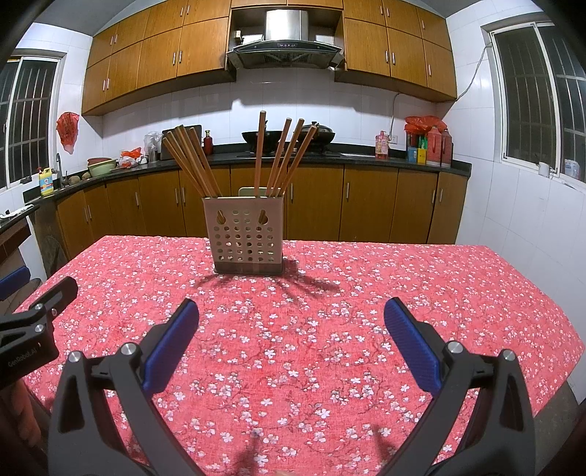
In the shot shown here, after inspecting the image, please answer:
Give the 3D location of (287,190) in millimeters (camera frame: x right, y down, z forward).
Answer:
(-34, -320, 1474)

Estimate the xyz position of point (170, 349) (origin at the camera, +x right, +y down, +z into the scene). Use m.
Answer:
(-0.049, 0.044, 0.073)

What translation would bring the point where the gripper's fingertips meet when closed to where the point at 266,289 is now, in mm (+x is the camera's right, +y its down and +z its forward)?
(-44, 46, 231)

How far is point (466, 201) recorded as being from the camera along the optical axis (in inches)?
60.15

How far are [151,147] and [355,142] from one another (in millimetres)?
1910

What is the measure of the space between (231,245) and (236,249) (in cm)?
1.1

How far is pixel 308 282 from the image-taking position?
0.379m

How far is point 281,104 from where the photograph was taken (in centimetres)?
172.5

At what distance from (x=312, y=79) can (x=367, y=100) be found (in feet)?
1.771

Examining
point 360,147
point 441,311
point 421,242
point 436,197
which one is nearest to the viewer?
point 441,311

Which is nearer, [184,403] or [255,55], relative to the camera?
[184,403]

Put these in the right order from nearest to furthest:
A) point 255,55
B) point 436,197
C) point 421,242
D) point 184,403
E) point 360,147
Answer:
point 184,403, point 255,55, point 436,197, point 421,242, point 360,147

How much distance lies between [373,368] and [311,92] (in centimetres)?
206.7

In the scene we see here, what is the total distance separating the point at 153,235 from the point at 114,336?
158.4cm

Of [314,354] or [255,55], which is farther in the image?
[255,55]

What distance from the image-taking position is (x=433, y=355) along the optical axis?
0.061m

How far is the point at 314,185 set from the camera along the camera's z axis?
146.5cm

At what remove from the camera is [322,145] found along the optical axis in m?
1.592

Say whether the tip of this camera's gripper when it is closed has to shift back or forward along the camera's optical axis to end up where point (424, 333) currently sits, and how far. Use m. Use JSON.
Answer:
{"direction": "back", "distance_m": 0.055}

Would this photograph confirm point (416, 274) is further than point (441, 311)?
Yes

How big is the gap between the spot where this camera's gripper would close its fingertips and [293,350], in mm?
151

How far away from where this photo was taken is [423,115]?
5.759 feet

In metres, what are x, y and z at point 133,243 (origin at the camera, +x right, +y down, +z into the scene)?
(-0.421, 0.013, 0.489)

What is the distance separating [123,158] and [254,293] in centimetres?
223.6

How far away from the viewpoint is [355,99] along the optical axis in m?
1.716

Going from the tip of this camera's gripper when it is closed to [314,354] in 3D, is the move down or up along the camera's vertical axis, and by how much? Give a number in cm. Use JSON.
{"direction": "down", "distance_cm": 10.0}

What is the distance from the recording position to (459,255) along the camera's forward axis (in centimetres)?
47.4
